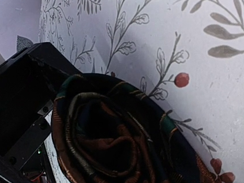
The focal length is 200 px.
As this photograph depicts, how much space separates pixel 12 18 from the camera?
466mm

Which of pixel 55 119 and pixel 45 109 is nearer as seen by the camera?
pixel 55 119

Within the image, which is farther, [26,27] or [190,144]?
[26,27]

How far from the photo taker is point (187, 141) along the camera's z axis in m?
0.072

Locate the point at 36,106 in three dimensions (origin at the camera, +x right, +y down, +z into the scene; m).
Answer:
(-0.067, 0.012, 0.143)

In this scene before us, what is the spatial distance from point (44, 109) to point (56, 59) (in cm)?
4.7

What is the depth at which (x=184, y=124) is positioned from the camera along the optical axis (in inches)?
2.90

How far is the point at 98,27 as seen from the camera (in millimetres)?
137

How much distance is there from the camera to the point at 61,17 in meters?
0.237

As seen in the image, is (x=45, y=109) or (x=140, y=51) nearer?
(x=140, y=51)

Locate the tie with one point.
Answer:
[106, 144]

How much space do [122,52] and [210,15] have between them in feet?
0.196

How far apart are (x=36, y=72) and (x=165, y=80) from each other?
9.9cm

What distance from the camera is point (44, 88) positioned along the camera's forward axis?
0.146 metres

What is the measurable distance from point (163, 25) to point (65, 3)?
17.9 centimetres

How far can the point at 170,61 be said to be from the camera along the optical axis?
0.078 metres

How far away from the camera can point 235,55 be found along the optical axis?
0.053 metres

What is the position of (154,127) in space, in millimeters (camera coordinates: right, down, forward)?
(14, 16, 86)
